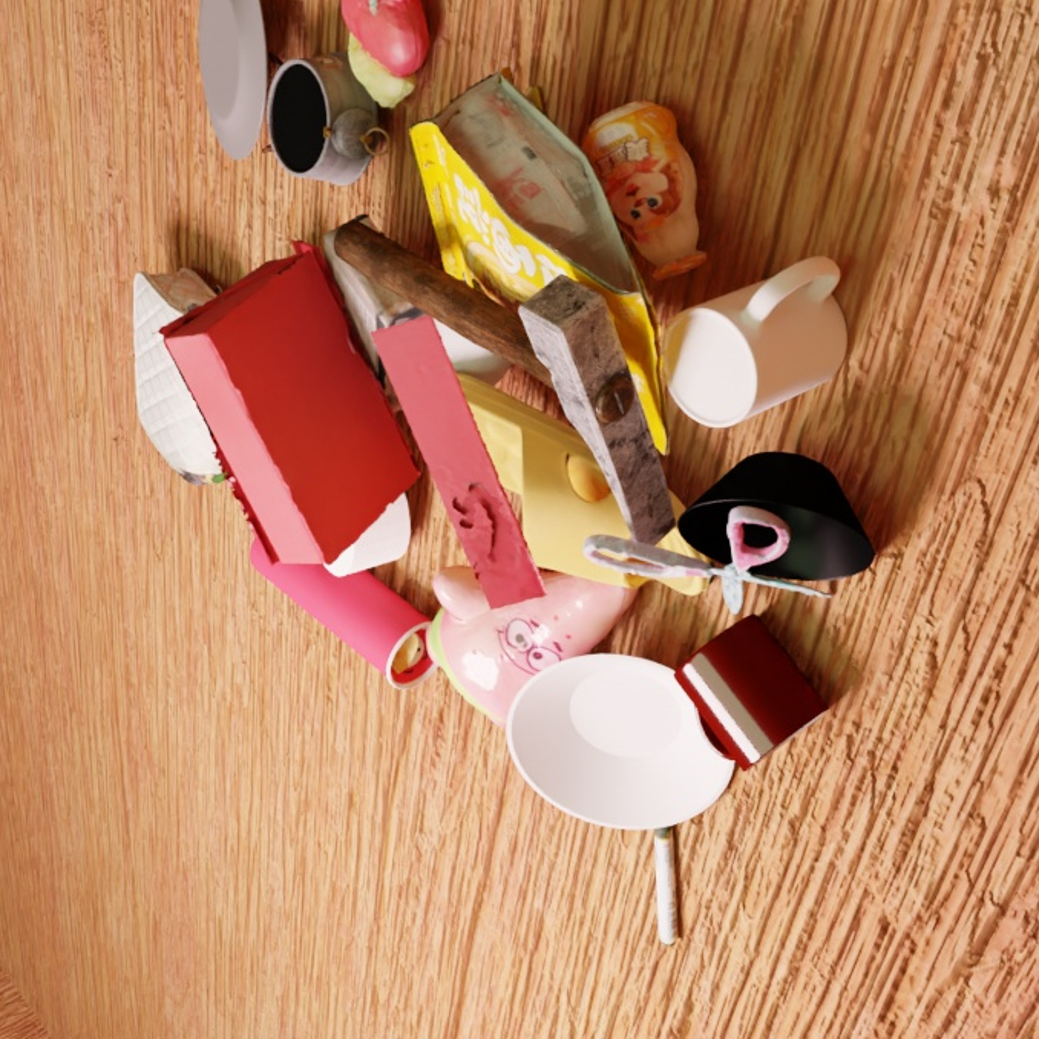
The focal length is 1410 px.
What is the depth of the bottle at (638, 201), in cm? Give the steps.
Opposite edges: (617, 106), (691, 268)
Physical size across the view: about 11.4 cm
Size in pixels = sqrt((691 - 617)^2 + (268 - 106)^2) = 178 px
Depth = focal length * physical size / size in pixels = 1410 * 11.4 / 178 = 90.3 cm
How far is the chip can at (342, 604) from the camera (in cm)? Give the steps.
Opposite edges: (257, 538), (423, 678)
Physical size across the view: about 20.6 cm
Size in pixels = sqrt((423 - 257)^2 + (678 - 538)^2) = 217 px
Depth = focal length * physical size / size in pixels = 1410 * 20.6 / 217 = 133.9 cm
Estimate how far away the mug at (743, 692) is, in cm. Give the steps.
Opposite edges: (709, 641), (785, 741)
Physical size across the view: about 8.8 cm
Size in pixels = sqrt((785 - 709)^2 + (741 - 641)^2) = 126 px
Depth = focal length * physical size / size in pixels = 1410 * 8.8 / 126 = 98.5 cm
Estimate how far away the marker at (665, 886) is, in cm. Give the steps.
Opposite edges: (663, 828), (668, 946)
Physical size across the view: about 9.7 cm
Size in pixels = sqrt((668 - 663)^2 + (946 - 828)^2) = 118 px
Depth = focal length * physical size / size in pixels = 1410 * 9.7 / 118 = 115.9 cm
